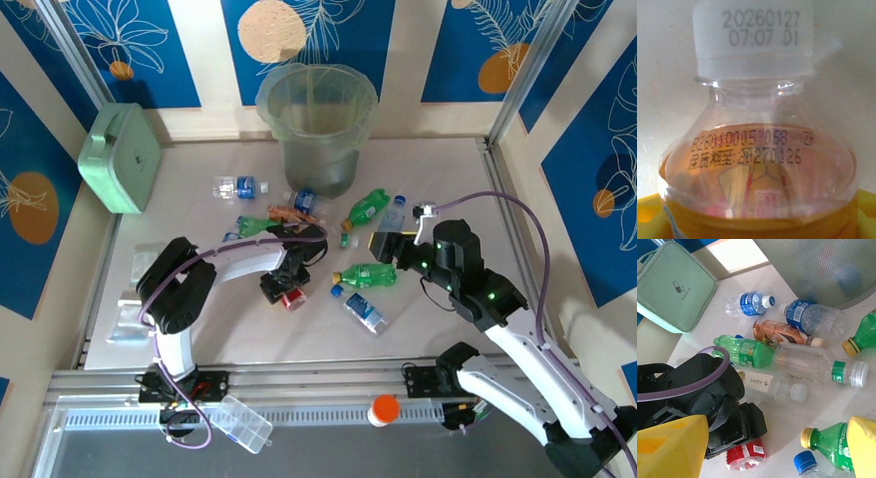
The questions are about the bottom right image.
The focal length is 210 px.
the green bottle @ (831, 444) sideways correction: right by 71 mm
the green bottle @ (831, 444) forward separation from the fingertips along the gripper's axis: 117 mm
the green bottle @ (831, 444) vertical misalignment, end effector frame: down by 156 mm
